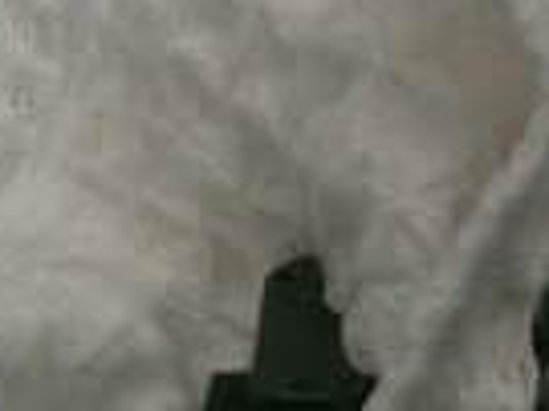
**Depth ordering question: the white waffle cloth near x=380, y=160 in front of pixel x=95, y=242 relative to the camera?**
yes

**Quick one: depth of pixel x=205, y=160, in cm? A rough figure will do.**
11 cm

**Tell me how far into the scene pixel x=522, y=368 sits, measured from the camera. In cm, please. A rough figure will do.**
8 cm

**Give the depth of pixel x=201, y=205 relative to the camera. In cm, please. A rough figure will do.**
11 cm

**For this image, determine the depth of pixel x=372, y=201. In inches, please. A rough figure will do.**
4 in

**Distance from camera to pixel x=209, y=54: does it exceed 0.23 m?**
no

